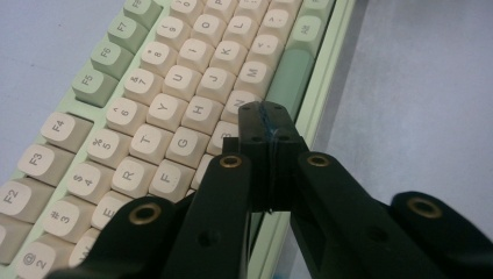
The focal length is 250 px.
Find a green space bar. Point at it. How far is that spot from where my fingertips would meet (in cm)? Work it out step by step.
Where the fingertips would meet: at (257, 128), depth ≈ 10.8 cm
Green space bar: at (287, 81), depth ≈ 13.0 cm
Ahead = object depth - fingertip depth = 13.0 - 10.8 = 2.2 cm
Right of the fingertips ≈ 1.6 cm
Down from the fingertips ≈ -2.5 cm
Straight-line distance = √(ahead² + right² + down²) = √(2.2² + 1.6² + (-2.5)²) = 3.7 cm
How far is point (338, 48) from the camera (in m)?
0.143
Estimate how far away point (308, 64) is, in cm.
13.4
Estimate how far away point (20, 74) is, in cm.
20.0
